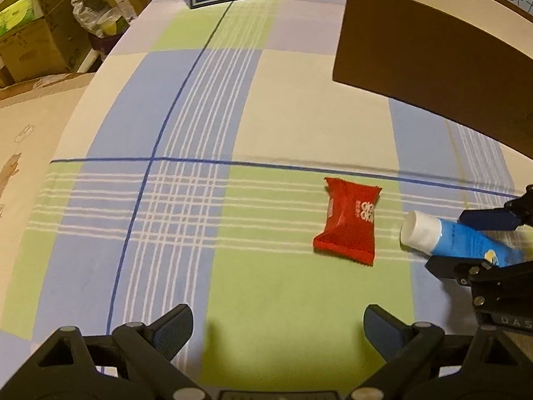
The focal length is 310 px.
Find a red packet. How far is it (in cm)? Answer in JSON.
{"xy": [348, 234], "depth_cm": 21.4}
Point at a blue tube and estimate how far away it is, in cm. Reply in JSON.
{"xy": [460, 242], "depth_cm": 20.9}
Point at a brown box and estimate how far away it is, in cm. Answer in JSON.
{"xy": [439, 44], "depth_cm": 21.0}
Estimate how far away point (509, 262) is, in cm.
21.7
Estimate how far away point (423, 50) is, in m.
0.22
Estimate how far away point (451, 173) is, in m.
0.26
